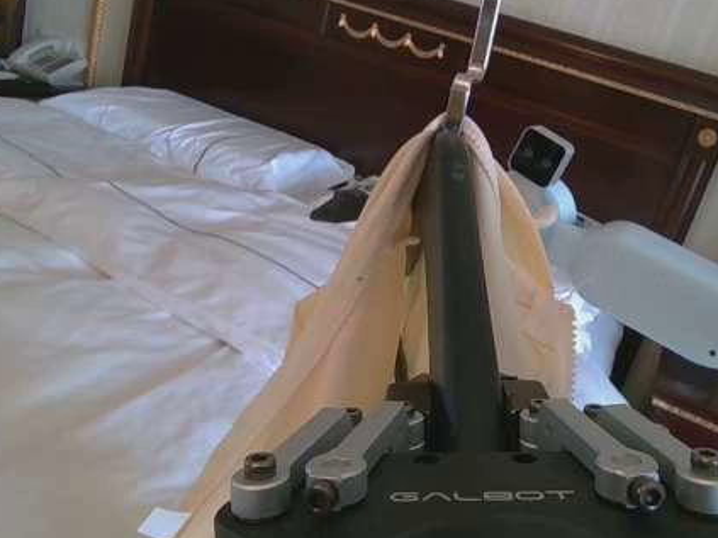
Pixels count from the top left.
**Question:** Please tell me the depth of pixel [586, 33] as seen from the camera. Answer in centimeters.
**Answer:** 171.8 centimeters

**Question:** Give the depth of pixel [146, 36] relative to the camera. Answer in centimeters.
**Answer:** 233.0 centimeters

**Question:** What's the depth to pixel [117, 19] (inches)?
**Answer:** 95.6 inches

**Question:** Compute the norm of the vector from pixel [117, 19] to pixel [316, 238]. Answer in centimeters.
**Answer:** 157.8 centimeters

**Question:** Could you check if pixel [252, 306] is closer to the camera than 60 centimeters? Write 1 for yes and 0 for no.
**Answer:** 0

